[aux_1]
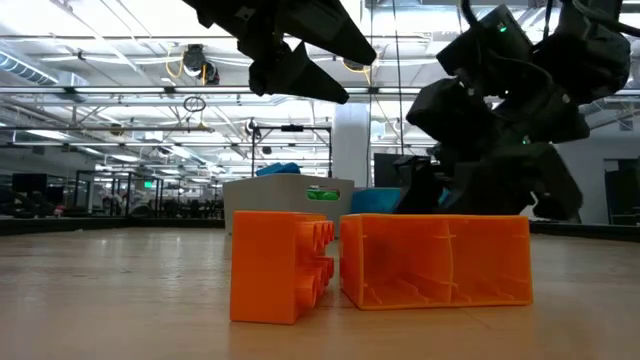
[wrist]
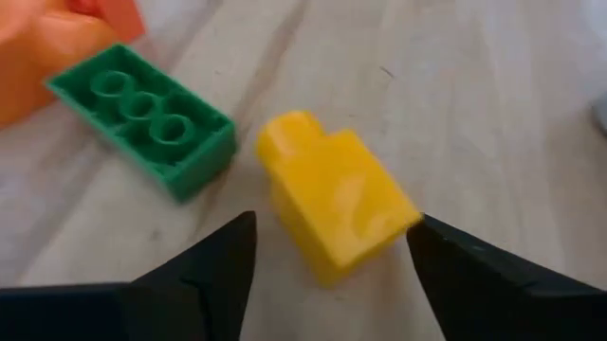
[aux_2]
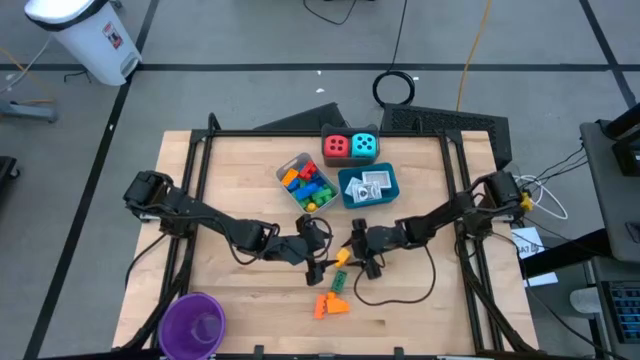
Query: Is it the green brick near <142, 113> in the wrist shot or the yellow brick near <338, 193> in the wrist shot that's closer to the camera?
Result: the yellow brick
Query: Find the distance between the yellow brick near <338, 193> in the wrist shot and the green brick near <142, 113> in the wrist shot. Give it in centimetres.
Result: about 8.0 cm
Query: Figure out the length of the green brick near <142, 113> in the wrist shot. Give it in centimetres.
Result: about 6.4 cm
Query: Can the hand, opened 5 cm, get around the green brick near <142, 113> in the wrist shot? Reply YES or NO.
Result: YES
